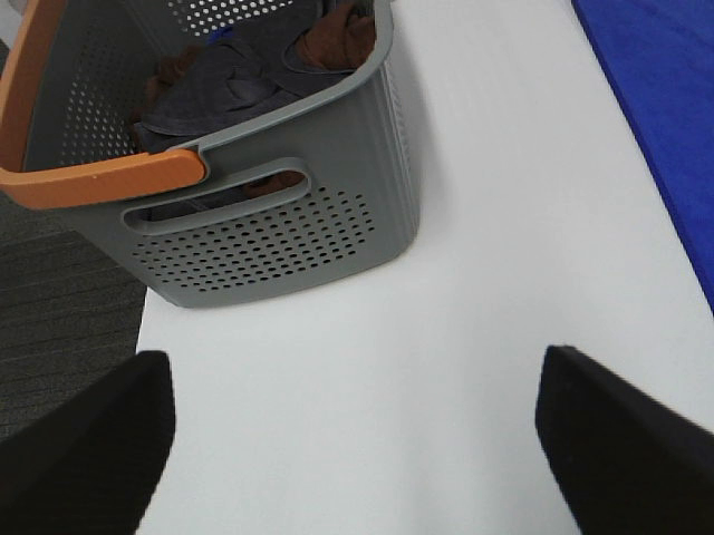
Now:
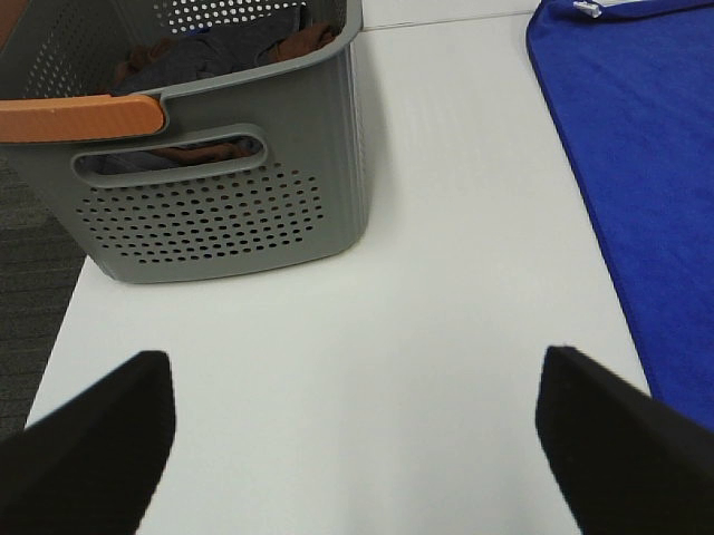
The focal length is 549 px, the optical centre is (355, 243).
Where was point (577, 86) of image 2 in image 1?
[631, 36]
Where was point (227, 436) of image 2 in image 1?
[306, 459]
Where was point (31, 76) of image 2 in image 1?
[68, 119]
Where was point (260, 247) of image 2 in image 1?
[314, 265]
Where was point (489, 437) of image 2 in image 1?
hidden
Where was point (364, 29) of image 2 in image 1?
[390, 0]
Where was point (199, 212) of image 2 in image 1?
[250, 242]
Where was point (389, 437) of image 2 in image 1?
[468, 451]
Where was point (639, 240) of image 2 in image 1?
out of view
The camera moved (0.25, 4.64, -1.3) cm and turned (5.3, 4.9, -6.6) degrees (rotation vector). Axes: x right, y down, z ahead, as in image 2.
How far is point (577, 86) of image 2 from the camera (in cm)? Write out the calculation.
In image 1: (631, 36)
Lens distortion: small
With the camera's turn undone = (631, 36) rotated by (-5.3, -4.9, 6.6) degrees = (586, 127)
Parallax in y = 127 - 86 = 41 px
Pixels from centre = 127 - 243 = -116 px
Depth = (focal length · move down - pixels from centre · move ahead) / parallax = (549 · 4.64 - (-116) · (-1.3)) / 41 = (2547.36 - 150.8) / 41 = 2396.56 / 41 = 58.5 cm
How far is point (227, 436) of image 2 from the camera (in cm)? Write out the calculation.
In image 1: (306, 459)
Lens distortion: small
With the camera's turn undone = (306, 459) rotated by (-5.3, -4.9, 6.6) degrees = (226, 513)
Parallax in y = 513 - 436 = 77 px
Pixels from centre = 513 - 243 = 270 px
Depth = (focal length · move down - pixels from centre · move ahead) / parallax = (549 · 4.64 - 270 · (-1.3)) / 77 = (2547.36 - (-351)) / 77 = 2898.36 / 77 = 37.6 cm
